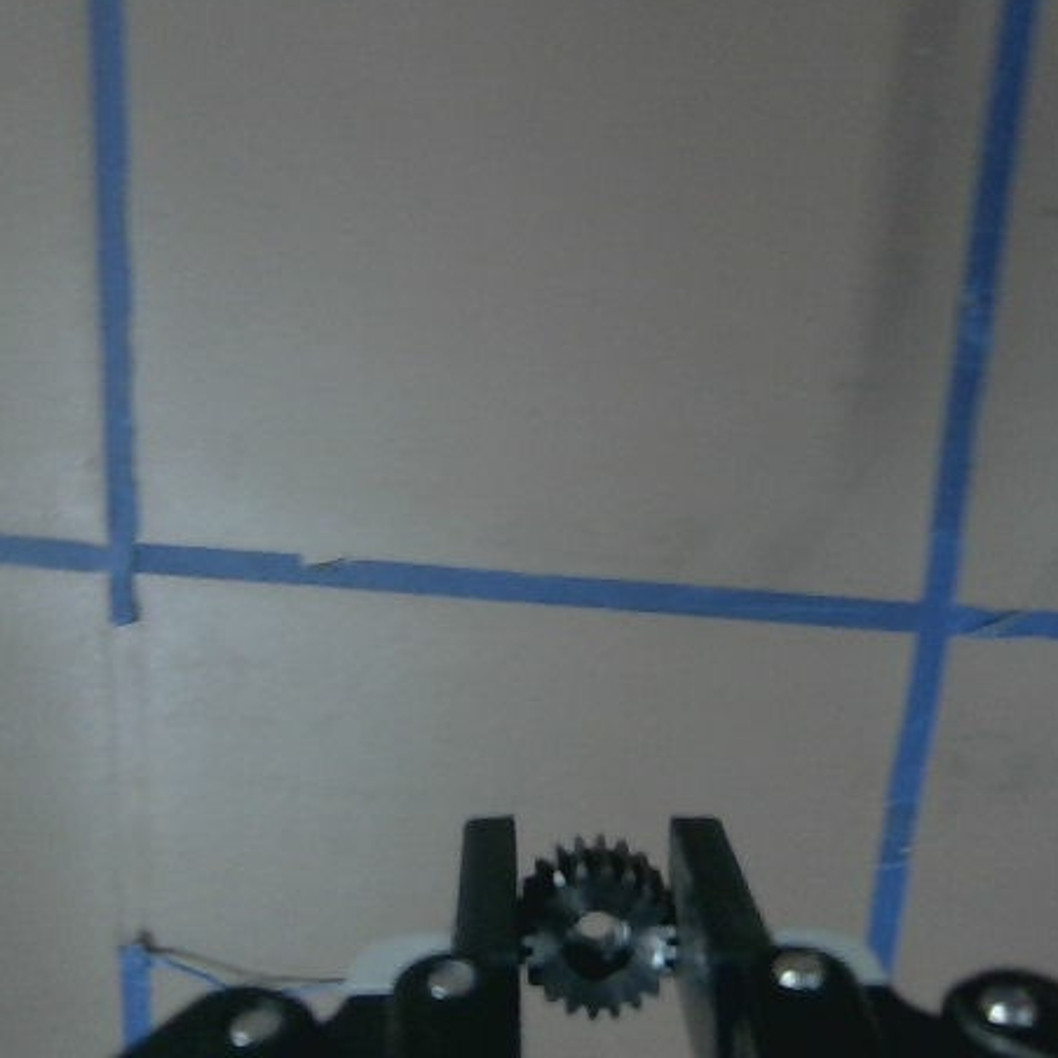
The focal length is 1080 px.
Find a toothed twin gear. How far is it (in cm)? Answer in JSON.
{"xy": [597, 939], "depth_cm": 14.8}
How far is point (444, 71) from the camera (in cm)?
29.7
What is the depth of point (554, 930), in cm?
14.4
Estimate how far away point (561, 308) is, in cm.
31.1
